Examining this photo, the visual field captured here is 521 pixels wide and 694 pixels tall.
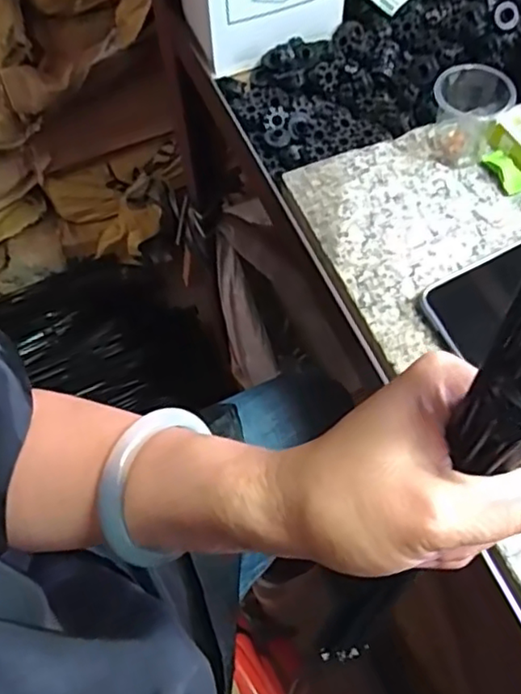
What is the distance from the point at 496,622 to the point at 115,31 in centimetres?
103.7

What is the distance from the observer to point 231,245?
84.1 cm

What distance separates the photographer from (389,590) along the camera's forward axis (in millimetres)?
916

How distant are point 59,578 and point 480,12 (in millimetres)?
512

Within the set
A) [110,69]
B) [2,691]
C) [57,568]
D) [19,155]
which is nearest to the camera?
[2,691]

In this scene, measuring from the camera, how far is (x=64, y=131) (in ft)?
3.654

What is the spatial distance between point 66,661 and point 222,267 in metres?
0.647

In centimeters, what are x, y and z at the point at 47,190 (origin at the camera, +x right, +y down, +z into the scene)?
(-41.2, -29.9, 124.8)

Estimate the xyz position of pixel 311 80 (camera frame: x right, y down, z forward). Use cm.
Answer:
(3.9, -20.0, 49.2)

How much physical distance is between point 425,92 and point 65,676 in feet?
1.479

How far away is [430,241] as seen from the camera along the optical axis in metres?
0.412

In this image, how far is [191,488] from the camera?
230 mm

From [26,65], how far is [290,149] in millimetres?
671

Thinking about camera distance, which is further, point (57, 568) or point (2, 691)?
point (57, 568)

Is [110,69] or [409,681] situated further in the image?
[110,69]

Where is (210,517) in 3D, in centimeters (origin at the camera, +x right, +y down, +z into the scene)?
(-1.9, 6.4, 22.6)

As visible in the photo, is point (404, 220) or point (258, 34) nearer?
point (404, 220)

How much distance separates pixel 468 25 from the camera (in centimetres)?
49.4

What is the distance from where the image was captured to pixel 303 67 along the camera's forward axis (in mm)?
498

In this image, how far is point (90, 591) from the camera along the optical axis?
39.9 centimetres

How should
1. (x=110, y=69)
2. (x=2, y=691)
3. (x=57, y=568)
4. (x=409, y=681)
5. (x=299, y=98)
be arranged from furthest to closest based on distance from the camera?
(x=110, y=69) > (x=409, y=681) > (x=299, y=98) > (x=57, y=568) > (x=2, y=691)

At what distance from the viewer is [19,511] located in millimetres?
269

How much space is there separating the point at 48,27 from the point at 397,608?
1.044m
